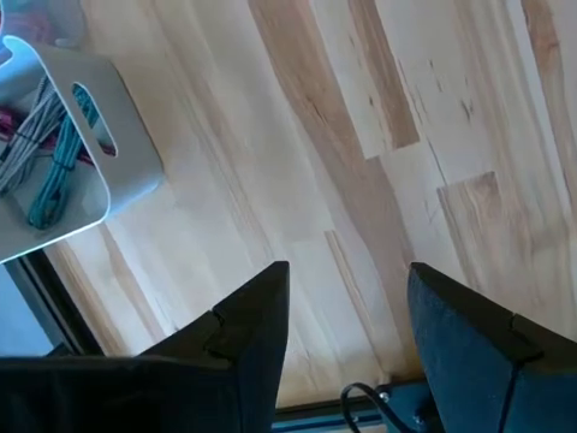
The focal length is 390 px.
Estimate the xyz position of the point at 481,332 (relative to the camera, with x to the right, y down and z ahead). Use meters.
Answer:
(0.034, 0.020, 0.066)

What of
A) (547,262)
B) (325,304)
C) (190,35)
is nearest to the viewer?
(547,262)

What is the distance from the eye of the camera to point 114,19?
1.106ft

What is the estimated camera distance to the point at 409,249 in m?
0.32

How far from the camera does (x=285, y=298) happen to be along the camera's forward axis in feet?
0.30

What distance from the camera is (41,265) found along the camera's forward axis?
0.44 metres

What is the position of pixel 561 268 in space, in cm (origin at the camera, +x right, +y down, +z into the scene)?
(21.6, 4.1, 29.0)

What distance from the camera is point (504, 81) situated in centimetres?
26.4

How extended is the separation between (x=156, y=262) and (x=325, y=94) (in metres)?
0.24

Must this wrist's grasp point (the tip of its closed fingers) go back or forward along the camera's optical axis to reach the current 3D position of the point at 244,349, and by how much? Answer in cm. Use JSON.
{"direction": "back", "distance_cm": 4.6}

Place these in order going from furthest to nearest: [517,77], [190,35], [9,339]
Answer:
[9,339]
[190,35]
[517,77]

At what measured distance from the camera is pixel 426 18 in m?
0.27

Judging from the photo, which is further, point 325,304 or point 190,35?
point 325,304

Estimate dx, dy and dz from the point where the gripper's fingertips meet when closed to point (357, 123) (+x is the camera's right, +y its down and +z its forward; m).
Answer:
(0.037, -0.093, 0.195)

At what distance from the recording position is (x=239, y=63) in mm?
317

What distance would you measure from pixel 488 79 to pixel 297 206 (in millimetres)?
177

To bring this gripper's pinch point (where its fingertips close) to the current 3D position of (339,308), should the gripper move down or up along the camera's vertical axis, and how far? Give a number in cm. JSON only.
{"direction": "down", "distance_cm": 6.5}

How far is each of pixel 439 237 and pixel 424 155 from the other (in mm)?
69

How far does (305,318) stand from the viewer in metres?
0.37

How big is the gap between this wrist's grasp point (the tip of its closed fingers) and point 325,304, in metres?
0.26

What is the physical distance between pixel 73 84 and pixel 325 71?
186 mm

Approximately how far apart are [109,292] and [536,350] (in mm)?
447

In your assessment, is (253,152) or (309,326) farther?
(309,326)

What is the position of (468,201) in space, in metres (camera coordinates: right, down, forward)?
(0.142, -0.012, 0.296)

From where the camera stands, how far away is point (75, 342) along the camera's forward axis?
0.45 m

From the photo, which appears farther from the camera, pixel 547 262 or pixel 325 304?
pixel 325 304

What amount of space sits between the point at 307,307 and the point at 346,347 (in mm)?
55
